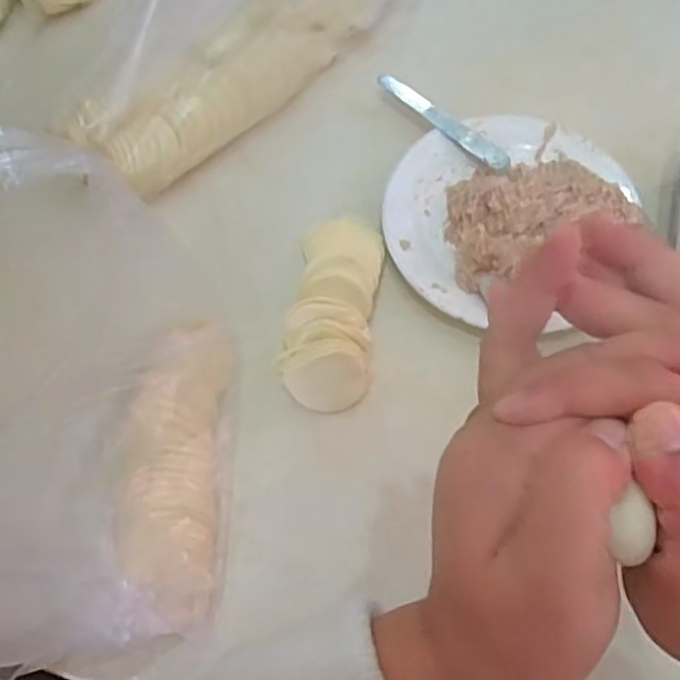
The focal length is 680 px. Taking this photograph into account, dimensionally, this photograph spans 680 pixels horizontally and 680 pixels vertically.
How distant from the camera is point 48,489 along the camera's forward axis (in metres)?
0.49

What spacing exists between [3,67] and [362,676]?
724 mm

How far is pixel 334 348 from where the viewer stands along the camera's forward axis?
53.5 centimetres

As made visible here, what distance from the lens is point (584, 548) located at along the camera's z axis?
0.593ft

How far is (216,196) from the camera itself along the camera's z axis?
63.8 cm

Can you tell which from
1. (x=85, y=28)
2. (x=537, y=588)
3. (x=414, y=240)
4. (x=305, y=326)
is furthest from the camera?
(x=85, y=28)

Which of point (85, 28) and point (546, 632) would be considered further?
point (85, 28)

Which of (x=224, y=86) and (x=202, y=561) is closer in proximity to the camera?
(x=202, y=561)

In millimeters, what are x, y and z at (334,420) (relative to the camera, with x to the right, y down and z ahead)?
(-5, 64, 549)

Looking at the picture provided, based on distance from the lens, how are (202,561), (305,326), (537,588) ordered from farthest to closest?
(305,326)
(202,561)
(537,588)

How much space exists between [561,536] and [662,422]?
1.77 inches

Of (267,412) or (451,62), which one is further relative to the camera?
(451,62)

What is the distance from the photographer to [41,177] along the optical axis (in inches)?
13.33

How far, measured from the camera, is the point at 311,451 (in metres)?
0.54

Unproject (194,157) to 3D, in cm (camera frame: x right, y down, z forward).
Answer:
(-13.7, -17.1, 62.7)

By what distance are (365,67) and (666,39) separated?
1.066ft

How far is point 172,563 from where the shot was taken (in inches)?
18.28

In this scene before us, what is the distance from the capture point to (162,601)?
1.485ft

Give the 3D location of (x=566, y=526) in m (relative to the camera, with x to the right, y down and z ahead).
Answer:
(0.060, 0.049, 0.182)

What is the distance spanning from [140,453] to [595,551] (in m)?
0.37

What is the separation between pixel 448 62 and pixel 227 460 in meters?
0.48

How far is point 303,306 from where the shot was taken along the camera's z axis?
0.53 m

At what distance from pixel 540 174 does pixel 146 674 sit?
1.666ft
